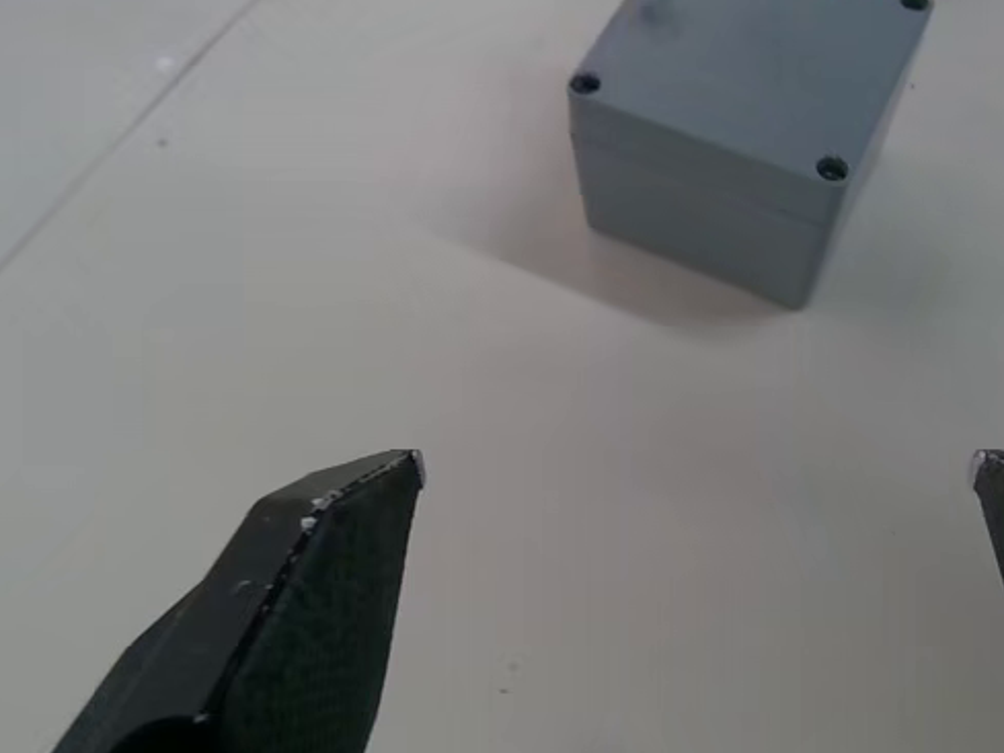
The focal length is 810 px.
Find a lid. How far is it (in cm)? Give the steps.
Location: (754, 72)
Opposite edges: (613, 17), (886, 113)
Span in the image = √((886 − 613)² + (113 − 17)²) = 289 px
True span ≈ 7.9 cm
Distance from the camera = focal length × true span ÷ span in the image = 810 × 7.9 ÷ 289 = 22.1 cm
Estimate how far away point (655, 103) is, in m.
0.206
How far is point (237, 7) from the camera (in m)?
0.320
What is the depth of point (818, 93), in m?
0.205
